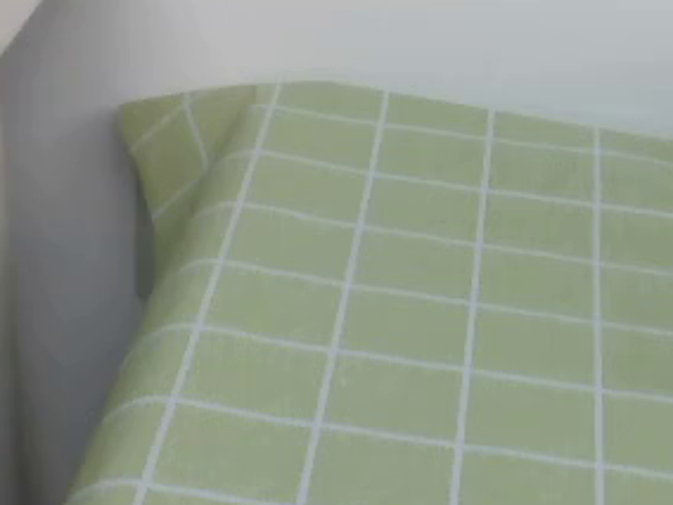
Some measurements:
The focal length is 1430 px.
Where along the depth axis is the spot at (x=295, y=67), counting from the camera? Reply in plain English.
Along the camera's viewing axis, the spot at (x=295, y=67) is 74.3cm out.
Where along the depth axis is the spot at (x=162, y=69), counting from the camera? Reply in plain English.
Along the camera's viewing axis, the spot at (x=162, y=69) is 76.1cm out.
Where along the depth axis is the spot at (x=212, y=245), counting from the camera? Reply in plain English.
Along the camera's viewing axis, the spot at (x=212, y=245) is 60.1cm out.
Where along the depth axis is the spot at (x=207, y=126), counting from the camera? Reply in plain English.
Along the camera's viewing axis, the spot at (x=207, y=126) is 74.8cm out.
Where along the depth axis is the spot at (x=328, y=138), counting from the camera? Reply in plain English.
Along the camera's viewing axis, the spot at (x=328, y=138) is 67.7cm out.
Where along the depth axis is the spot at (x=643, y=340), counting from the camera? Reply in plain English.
Along the camera's viewing axis, the spot at (x=643, y=340) is 56.5cm out.
